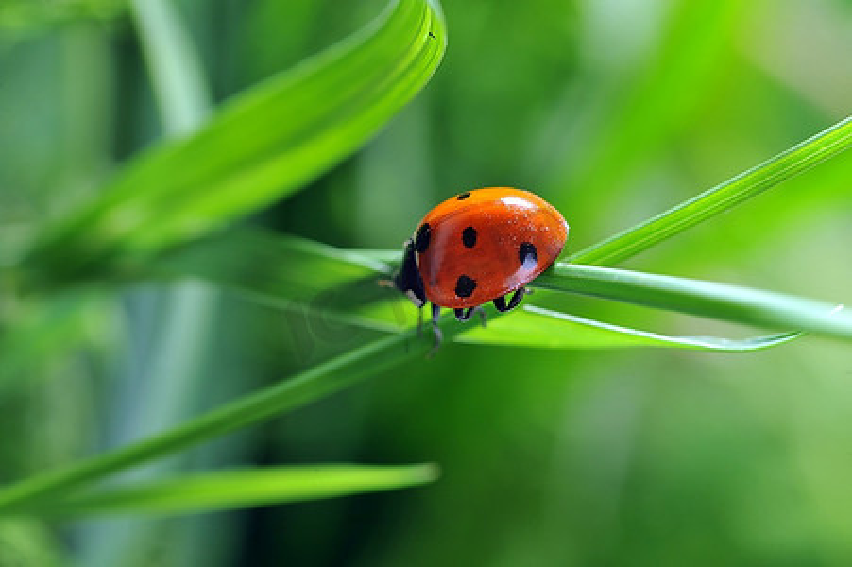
Estimate depth: the green grass blade at pixel (240, 488). Report lengths in mm.
Approx. 54 mm.

Compute the depth of the surface at (127, 186) in camera coordinates. Report lengths in mm.
Approx. 57 mm.

I'm checking: the surface at (469, 222) further than 80 mm from the camera?
Nope.

What's the distance to the surface at (265, 161) from the camera position? Report lengths in mm.
Approx. 57 mm.

Tell me the distance from the viewpoint to the surface at (99, 271). Report lengths in mm.
Approx. 59 mm.

Compute the norm of the vector from the surface at (469, 222) to the green grass blade at pixel (240, 488). Report lengths in mm.
Approx. 14 mm.

